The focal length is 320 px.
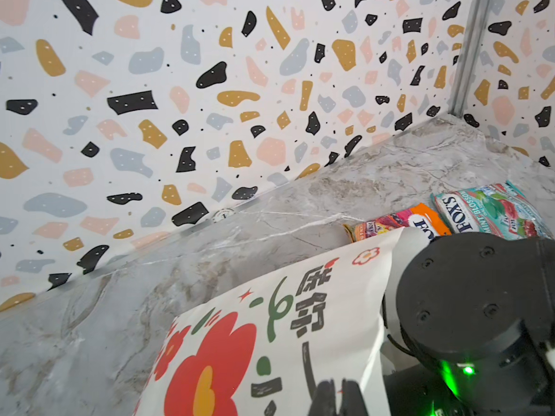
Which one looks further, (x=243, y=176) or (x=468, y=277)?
(x=243, y=176)

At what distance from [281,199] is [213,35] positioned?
25.8 centimetres

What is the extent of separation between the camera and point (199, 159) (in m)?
0.552

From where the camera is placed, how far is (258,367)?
167mm

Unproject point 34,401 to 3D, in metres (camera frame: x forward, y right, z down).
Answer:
(0.418, -0.270, 0.207)

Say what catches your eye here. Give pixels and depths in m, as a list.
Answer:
- paper bag (238, 365): 0.181 m

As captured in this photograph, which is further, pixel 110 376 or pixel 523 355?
pixel 110 376

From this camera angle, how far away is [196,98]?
501 mm

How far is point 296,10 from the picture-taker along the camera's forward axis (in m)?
0.492

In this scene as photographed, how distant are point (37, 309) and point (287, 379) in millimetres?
492

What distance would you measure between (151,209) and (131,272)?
0.095 meters

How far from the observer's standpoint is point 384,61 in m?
0.606

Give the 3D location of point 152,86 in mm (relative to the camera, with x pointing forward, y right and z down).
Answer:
(469, -157, -148)

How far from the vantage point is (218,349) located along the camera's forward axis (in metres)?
0.207

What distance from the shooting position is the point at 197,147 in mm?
540

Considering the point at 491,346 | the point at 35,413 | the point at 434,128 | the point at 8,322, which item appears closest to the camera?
the point at 491,346

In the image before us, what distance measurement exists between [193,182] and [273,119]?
6.60 inches

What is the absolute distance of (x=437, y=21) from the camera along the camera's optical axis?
60.7 cm
